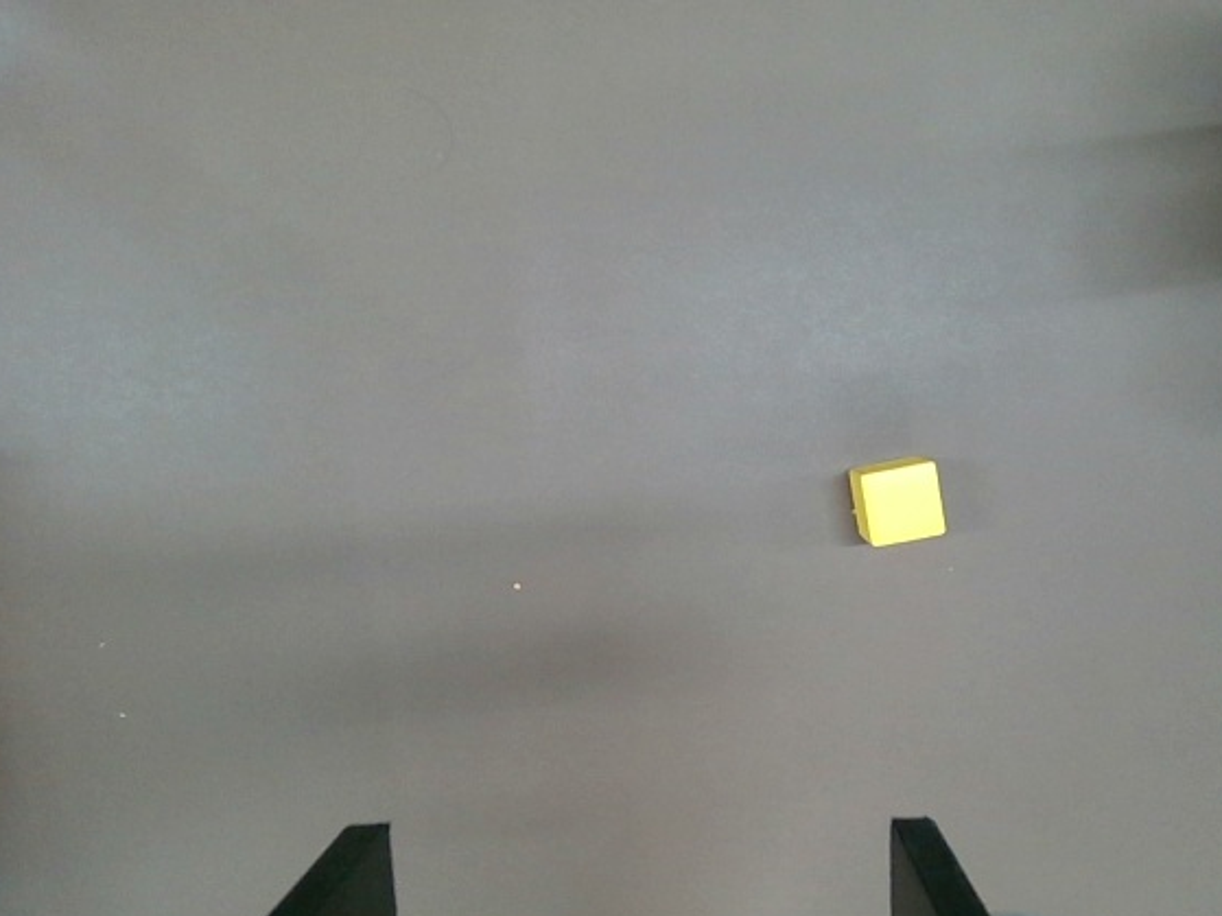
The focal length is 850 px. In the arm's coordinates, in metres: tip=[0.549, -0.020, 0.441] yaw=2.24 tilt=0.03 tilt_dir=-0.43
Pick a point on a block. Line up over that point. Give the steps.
Block: pixel (899, 508)
Going straight down, the gripper lands at: (695, 531)
Gap right in the picture: about 0.132 m
Gap up in the picture: about 0.020 m
Picture right, in the arm's axes = (cos(yaw), sin(yaw)) = (cos(2.24), sin(2.24)) = (-0.620, 0.784)
Picture up, in the arm's axes = (-sin(yaw), cos(yaw)) = (-0.784, -0.620)
Move = gap right * picture right + gap up * picture up = 0.132 * (-0.620, 0.784) + 0.020 * (-0.784, -0.620) = (-0.098, 0.091) m
Target = tip + move = (0.549, -0.020) + (-0.098, 0.091) = (0.451, 0.071) m
Length of the move = sqrt((-0.098)^2 + 0.091^2) = 0.134 m
Lined up already (within 0.02 m)? 0.134 >= 0.02, so no
